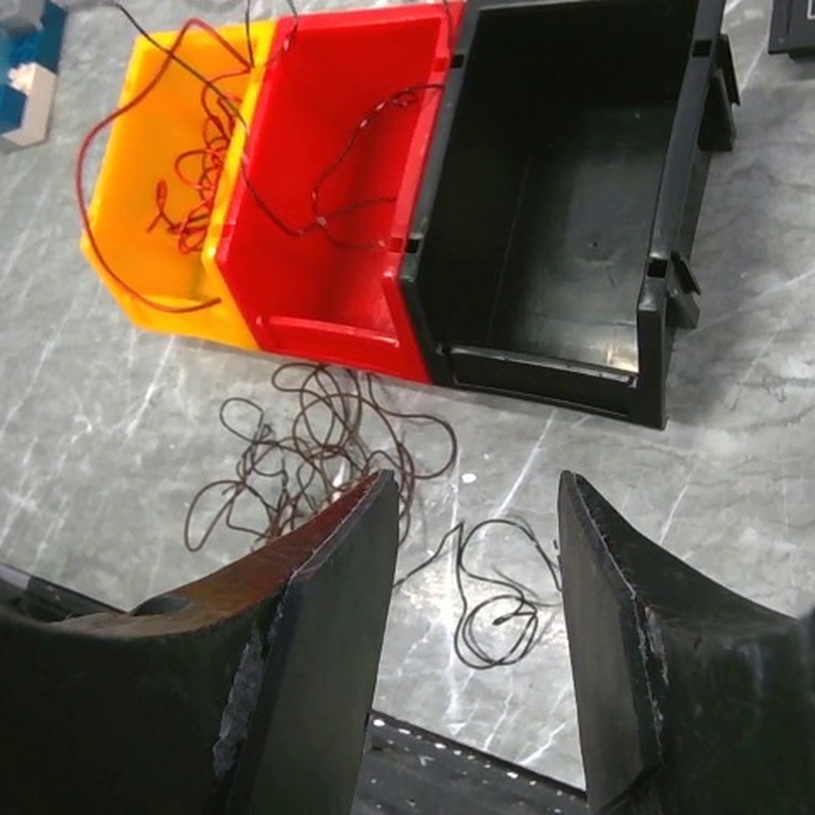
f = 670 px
1. Which is closest to the gripper fingers — the yellow bin near (157, 131) or the black bin near (549, 284)? Reply in plain English.
When the yellow bin near (157, 131) and the black bin near (549, 284) are compared by distance to the fingertips, the closer is the black bin.
